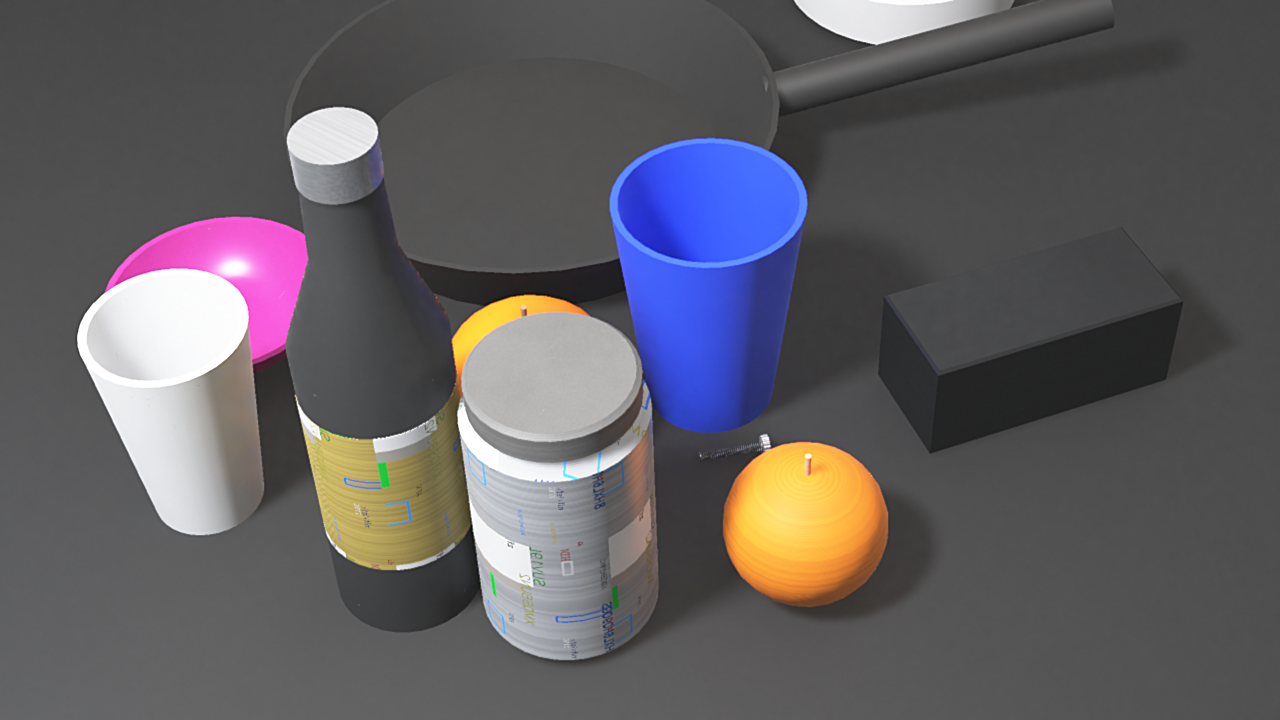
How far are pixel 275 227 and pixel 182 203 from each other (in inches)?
3.18

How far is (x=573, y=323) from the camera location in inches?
29.05

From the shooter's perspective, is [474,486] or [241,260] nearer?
[474,486]

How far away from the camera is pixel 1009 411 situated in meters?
0.862

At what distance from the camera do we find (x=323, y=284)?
0.692 metres

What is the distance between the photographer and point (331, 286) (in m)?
0.690

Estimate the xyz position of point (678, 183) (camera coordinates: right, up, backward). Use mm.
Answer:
(16, 75, -855)

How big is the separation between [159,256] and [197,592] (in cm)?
18.9

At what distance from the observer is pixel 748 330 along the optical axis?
82.7 centimetres

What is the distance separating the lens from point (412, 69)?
3.428ft

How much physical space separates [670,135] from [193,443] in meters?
0.327

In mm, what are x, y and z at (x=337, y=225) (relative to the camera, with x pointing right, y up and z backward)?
(-101, 45, -670)

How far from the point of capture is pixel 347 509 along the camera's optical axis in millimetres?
756

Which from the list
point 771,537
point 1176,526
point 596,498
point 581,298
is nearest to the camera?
point 596,498

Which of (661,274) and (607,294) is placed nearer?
(661,274)

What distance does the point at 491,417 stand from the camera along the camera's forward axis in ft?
2.315

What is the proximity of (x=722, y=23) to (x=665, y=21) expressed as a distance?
0.122ft
